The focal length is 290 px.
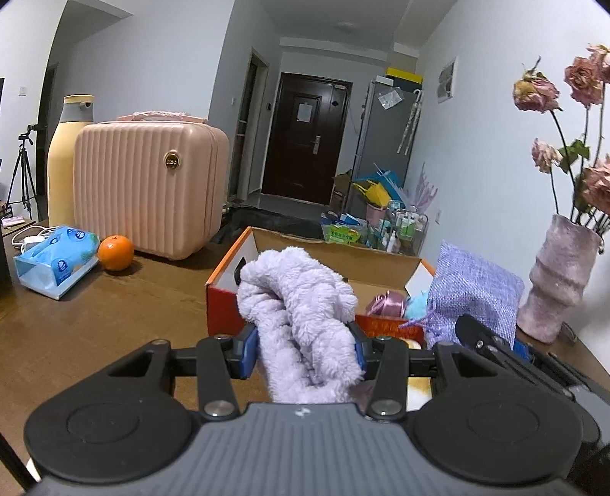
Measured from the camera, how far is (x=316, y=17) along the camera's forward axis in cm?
280.3

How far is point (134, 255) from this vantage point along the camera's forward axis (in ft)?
1.51

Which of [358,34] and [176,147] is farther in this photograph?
[358,34]

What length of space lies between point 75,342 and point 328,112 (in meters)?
4.73

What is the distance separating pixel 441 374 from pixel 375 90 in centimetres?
305.6

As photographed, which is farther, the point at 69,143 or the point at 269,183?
the point at 269,183

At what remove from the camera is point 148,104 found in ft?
7.81

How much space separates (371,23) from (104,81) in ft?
10.80

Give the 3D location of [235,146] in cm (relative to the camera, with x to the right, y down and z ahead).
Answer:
(-89.5, -132.2, 348.9)

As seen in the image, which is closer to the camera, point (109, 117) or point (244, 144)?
point (109, 117)

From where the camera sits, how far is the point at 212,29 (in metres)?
2.07

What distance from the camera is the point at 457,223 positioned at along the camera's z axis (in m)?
1.43

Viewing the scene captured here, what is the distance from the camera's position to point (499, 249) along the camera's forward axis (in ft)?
3.17

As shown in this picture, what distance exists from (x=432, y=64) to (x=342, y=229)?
1932 mm

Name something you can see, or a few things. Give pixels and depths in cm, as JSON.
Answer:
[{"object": "box", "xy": [225, 305], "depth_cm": 29.4}]

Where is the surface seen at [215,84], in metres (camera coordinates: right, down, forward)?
(-0.849, -1.565, 2.318)

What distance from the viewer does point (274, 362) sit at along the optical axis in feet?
0.37

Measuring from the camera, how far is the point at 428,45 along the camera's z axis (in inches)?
92.71
